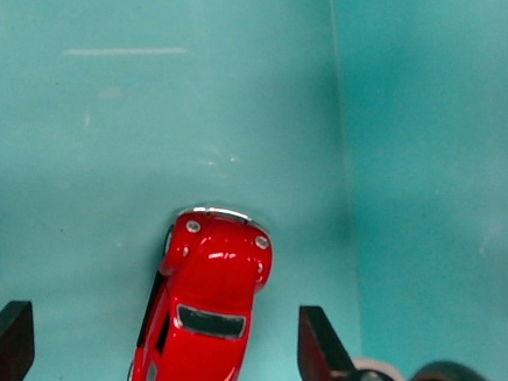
**In which lateral direction, left or right, does the toy sit relative to the gripper?**
Right

**Given the gripper's current pointing direction, how far ahead of the fingertips is the toy?**
0.019 meters

